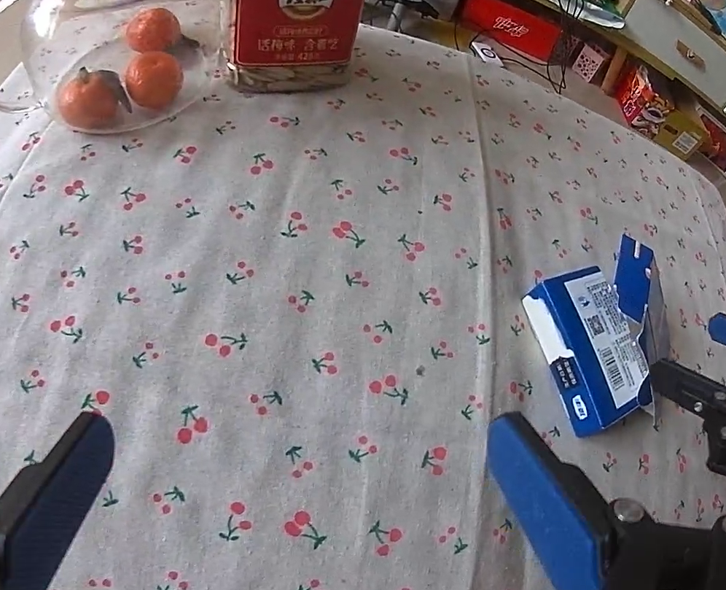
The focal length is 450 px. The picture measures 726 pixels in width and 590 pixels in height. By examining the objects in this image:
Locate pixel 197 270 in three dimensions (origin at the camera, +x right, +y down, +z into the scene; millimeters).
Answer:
(-82, -12, 212)

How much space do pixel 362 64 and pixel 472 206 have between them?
147mm

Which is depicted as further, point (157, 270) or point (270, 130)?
point (270, 130)

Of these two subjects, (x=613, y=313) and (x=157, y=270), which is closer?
(x=157, y=270)

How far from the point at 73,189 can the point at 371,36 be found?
0.891 feet

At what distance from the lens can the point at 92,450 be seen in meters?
0.087

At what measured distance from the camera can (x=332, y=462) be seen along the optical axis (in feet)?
0.619

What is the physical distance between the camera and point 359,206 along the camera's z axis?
0.834ft

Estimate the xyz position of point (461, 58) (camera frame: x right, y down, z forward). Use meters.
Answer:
(0.094, -0.209, 0.357)

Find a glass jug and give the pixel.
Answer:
(76, 29)

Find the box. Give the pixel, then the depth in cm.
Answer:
(595, 358), 22.7 cm

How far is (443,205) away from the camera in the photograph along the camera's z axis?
0.884 feet

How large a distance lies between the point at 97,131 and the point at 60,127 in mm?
33

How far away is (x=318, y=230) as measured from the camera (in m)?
0.240

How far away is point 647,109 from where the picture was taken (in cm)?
100.4

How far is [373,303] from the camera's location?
22.9 centimetres

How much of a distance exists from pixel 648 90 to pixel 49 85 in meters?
1.348

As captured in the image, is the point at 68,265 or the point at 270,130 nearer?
the point at 68,265

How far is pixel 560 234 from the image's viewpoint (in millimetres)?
296
